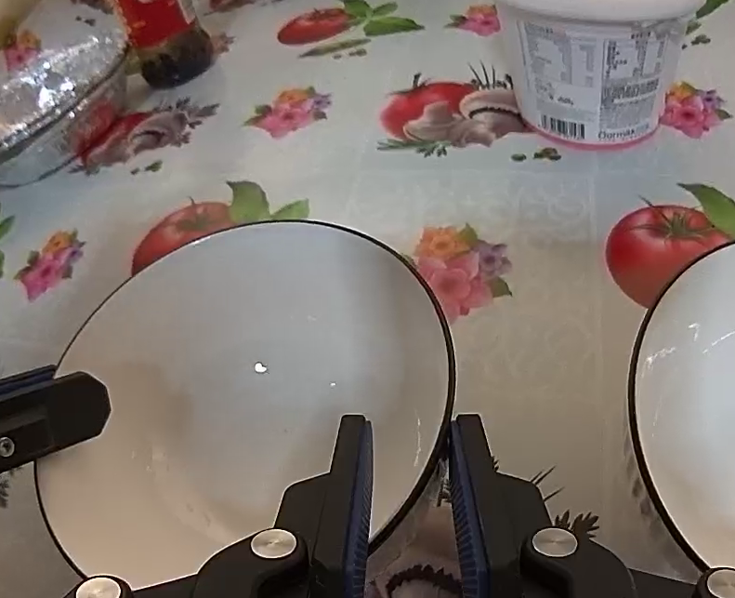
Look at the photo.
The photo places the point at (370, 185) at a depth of 29.7 centimeters.
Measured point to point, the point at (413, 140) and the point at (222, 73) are 20.2 centimeters apart.
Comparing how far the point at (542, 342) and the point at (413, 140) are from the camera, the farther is the point at (413, 140).
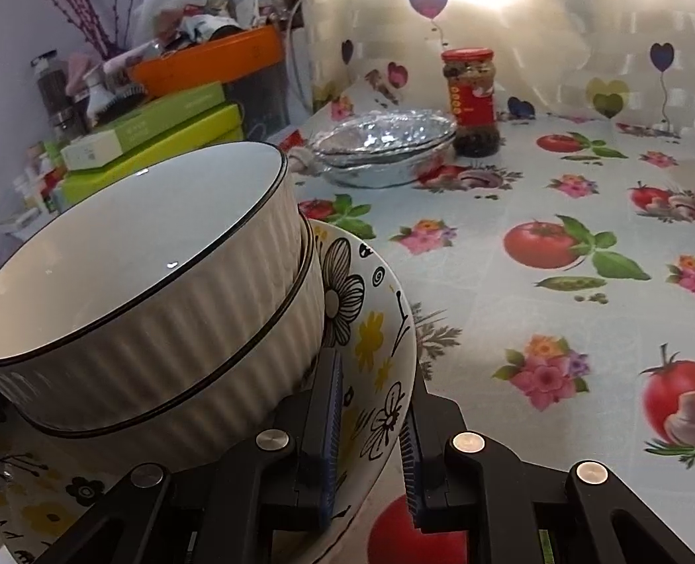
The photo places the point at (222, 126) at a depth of 58.2 centimeters.
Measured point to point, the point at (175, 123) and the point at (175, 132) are 1.3 centimeters apart.
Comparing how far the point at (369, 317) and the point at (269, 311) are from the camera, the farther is the point at (369, 317).
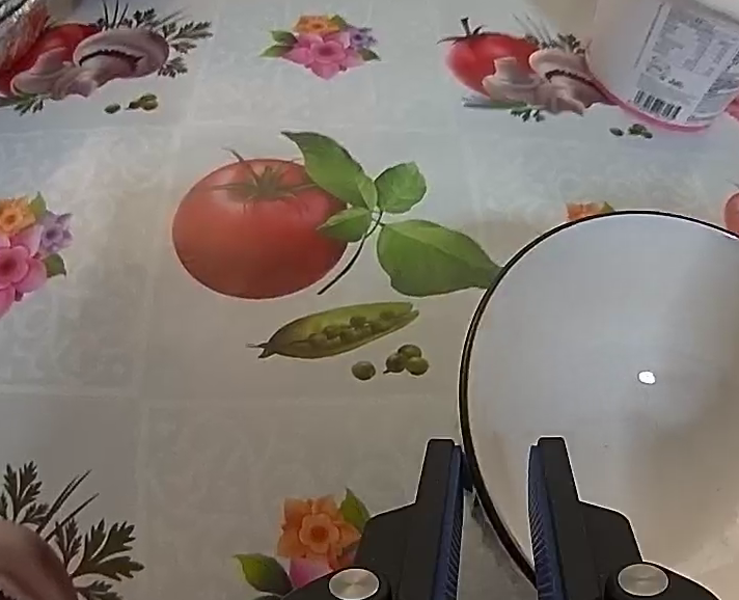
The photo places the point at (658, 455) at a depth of 15.9 centimeters.
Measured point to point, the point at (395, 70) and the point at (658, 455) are 22.8 centimeters apart.
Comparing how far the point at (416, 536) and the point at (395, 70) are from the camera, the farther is the point at (395, 70).
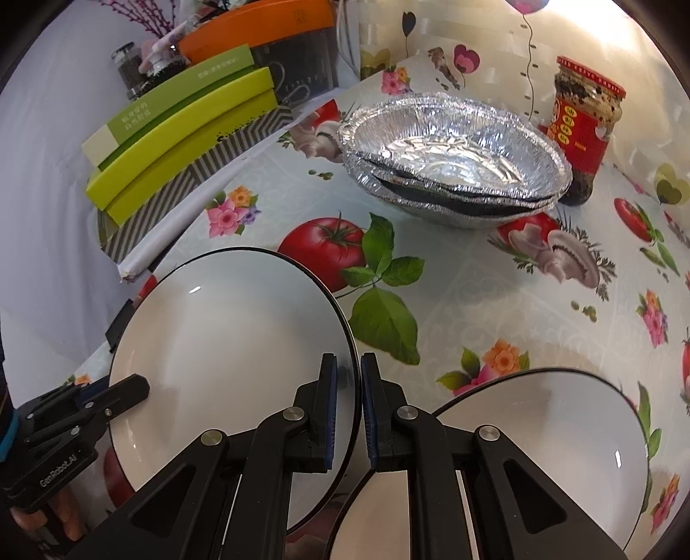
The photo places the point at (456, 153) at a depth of 21.3 centimeters.
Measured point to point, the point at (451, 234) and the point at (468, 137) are 13.2 centimeters apart.
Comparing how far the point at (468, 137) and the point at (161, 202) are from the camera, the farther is the point at (161, 202).
